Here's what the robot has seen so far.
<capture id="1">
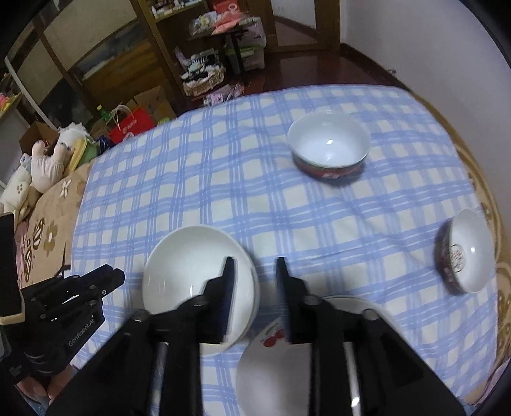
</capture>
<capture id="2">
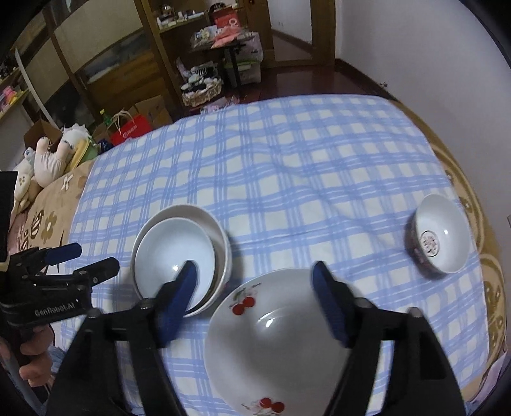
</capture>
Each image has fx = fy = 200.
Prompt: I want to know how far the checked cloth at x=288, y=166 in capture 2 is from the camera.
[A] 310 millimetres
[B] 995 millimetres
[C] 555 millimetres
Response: A

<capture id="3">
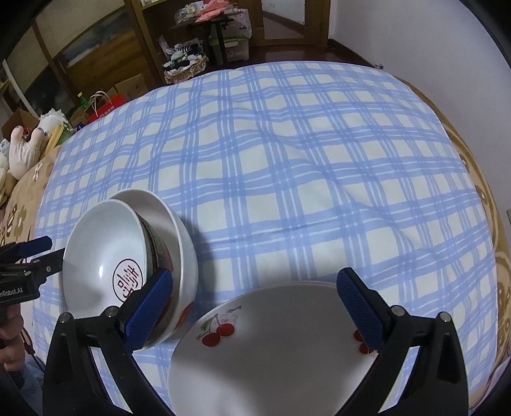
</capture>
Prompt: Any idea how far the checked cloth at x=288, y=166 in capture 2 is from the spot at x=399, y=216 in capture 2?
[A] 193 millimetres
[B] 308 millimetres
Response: A

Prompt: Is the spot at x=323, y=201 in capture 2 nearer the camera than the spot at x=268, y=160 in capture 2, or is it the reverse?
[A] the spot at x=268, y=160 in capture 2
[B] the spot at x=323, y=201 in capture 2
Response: B

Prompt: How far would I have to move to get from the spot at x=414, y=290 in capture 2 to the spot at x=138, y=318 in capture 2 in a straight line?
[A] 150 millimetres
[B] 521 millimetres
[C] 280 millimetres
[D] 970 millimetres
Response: C

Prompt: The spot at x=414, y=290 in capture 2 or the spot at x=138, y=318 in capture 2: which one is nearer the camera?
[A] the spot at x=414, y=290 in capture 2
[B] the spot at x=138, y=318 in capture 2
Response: B

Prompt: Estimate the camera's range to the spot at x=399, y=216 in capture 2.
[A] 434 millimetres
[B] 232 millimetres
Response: B

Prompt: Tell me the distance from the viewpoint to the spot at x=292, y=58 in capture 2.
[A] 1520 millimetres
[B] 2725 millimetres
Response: A

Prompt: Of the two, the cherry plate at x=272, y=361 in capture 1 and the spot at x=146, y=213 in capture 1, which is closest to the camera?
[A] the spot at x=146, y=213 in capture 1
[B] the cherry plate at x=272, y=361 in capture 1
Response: B

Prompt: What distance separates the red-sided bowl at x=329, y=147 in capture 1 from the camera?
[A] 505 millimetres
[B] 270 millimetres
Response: B

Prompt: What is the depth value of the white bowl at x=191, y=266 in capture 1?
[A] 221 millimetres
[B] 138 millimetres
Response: A

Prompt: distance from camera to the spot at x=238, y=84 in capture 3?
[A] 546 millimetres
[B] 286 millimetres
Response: B

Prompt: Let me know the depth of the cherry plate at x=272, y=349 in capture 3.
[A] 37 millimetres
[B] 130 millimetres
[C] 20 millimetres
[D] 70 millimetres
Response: B

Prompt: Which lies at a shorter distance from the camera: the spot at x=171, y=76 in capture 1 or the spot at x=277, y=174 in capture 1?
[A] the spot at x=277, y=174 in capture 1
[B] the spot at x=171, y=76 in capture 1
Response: A

